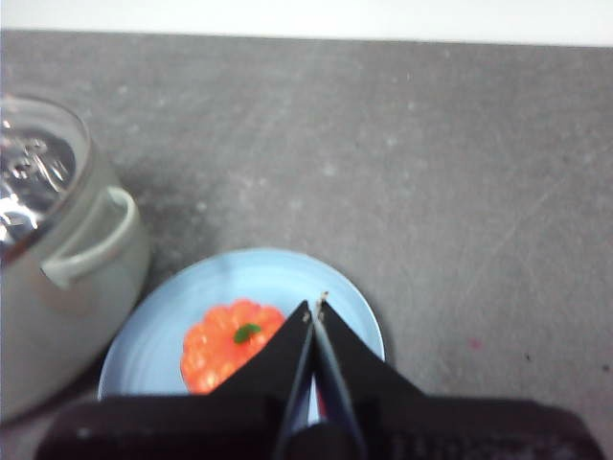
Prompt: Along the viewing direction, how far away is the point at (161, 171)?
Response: About 49.9 centimetres from the camera.

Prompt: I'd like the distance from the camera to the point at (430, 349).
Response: The camera is 32.9 centimetres from the point at (430, 349).

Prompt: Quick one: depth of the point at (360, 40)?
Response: Close to 69.6 centimetres.

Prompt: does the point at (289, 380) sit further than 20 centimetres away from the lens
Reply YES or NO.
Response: NO

